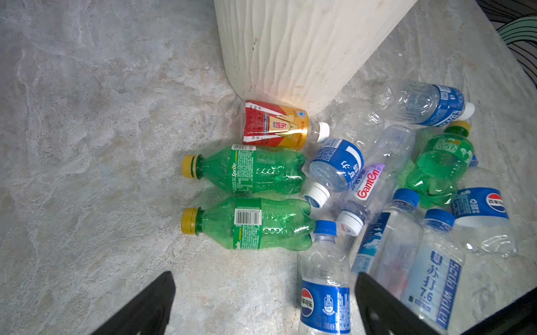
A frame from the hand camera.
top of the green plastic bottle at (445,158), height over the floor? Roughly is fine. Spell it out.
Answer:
sixty-one millimetres
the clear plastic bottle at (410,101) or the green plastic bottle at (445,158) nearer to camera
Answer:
the green plastic bottle
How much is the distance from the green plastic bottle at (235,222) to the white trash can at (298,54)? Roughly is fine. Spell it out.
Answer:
one hundred eighty-two millimetres
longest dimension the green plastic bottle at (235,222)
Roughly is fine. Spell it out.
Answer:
one hundred sixty-two millimetres
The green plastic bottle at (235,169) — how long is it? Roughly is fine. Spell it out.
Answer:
one hundred fifty-five millimetres
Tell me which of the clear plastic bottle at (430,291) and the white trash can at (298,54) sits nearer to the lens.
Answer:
the white trash can
